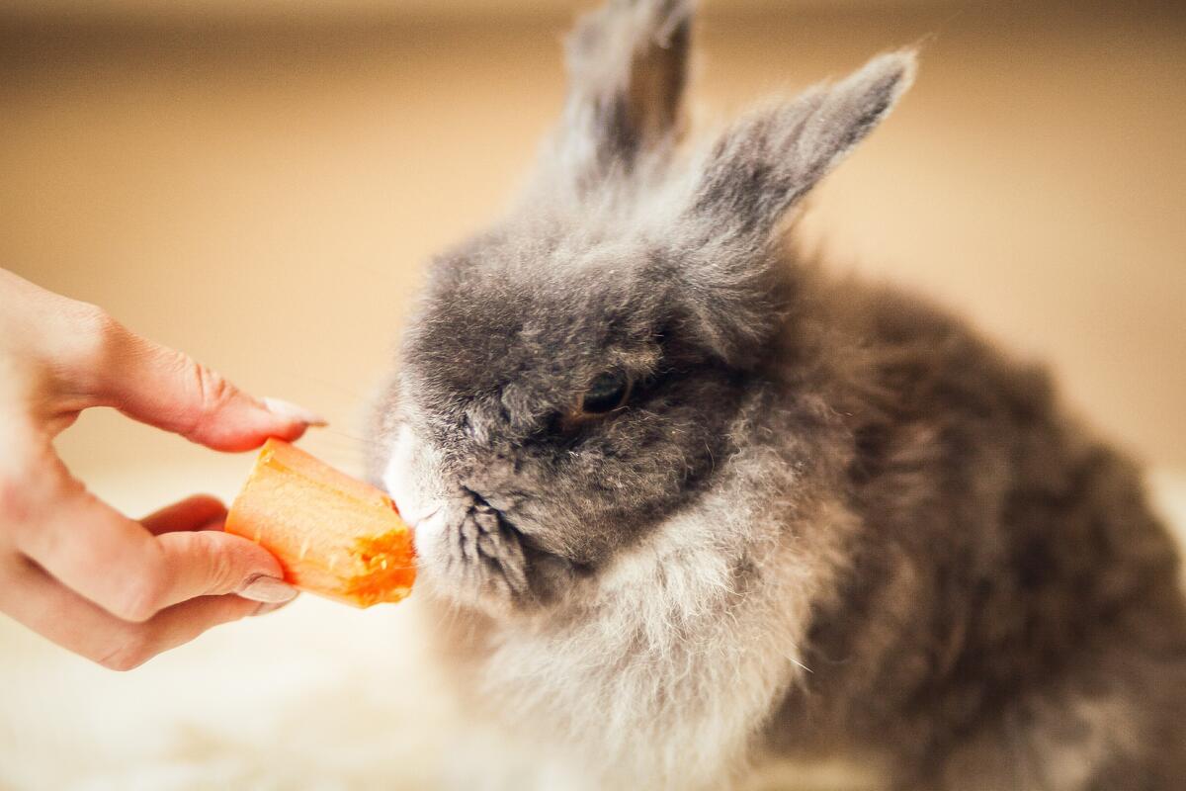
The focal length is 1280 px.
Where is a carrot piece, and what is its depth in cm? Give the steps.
Position in the image: (325, 529)
Edge pixels: (249, 477), (410, 588)
Size in the image = sqrt((410 - 249)^2 + (588 - 477)^2) = 196 px
Actual size: about 4.6 cm
Distance from the camera = focal length * actual size / size in the image = 1280 * 4.6 / 196 = 30.0 cm
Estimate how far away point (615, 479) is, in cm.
29.8
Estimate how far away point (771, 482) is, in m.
0.31
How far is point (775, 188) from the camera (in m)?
0.30
